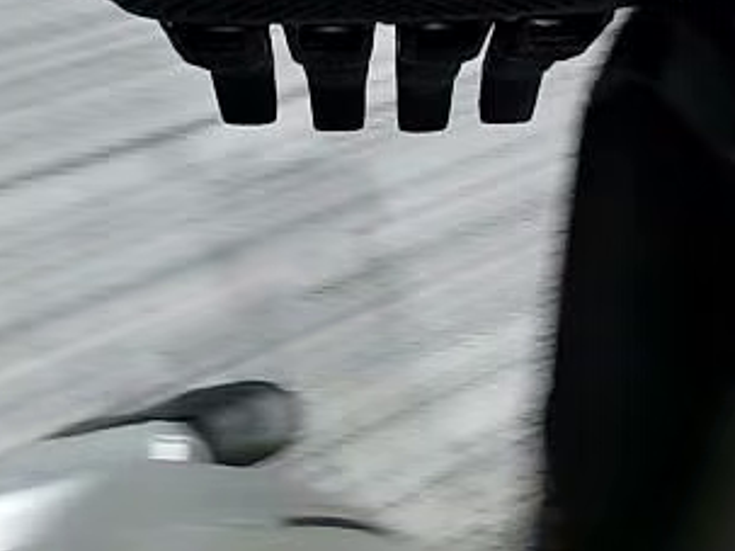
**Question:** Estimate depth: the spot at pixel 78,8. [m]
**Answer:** 0.595 m.

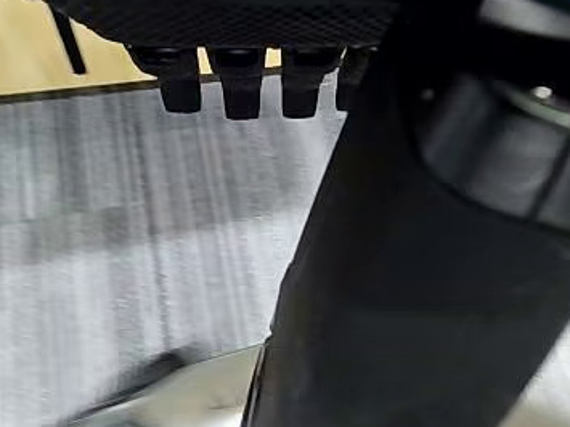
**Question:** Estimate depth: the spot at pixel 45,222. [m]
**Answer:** 0.593 m.

